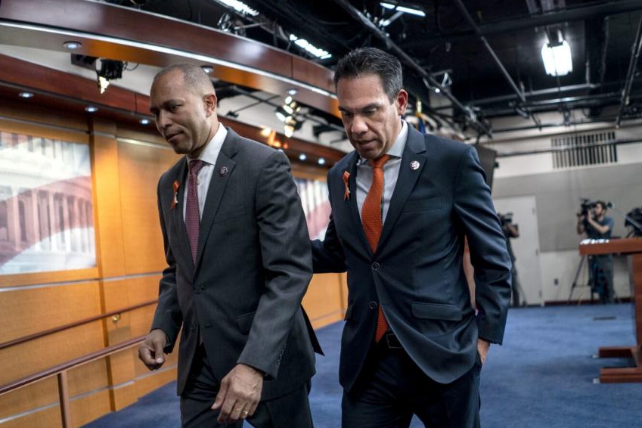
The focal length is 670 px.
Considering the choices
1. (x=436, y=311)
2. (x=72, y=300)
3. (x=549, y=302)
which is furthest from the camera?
(x=549, y=302)

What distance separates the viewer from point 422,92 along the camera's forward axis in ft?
35.1

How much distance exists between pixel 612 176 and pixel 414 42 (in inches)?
290

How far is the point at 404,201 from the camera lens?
1.80 m

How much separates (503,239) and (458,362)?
35cm

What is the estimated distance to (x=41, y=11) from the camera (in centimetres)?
414

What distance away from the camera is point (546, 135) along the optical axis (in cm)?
1365

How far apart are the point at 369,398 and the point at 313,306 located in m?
8.58

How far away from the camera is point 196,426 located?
181 centimetres

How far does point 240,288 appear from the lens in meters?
1.77

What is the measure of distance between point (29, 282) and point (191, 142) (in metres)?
4.00

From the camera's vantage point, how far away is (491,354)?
7132mm

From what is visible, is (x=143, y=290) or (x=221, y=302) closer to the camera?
(x=221, y=302)

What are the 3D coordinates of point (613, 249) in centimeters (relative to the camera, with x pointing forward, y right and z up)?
(524, 231, -28)

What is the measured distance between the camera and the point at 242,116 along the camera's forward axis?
868 cm

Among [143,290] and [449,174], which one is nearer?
[449,174]

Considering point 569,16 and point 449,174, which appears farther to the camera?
point 569,16

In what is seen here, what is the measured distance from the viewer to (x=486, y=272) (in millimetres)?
1803

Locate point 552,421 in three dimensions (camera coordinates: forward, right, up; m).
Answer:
(4.36, 1.52, -1.36)

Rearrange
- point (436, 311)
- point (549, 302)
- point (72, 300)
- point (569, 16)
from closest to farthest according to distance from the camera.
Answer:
1. point (436, 311)
2. point (72, 300)
3. point (569, 16)
4. point (549, 302)

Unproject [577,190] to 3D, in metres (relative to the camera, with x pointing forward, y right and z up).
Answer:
(13.33, 5.13, 0.46)

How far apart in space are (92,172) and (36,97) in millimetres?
1006

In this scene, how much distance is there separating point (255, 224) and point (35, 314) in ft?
13.5
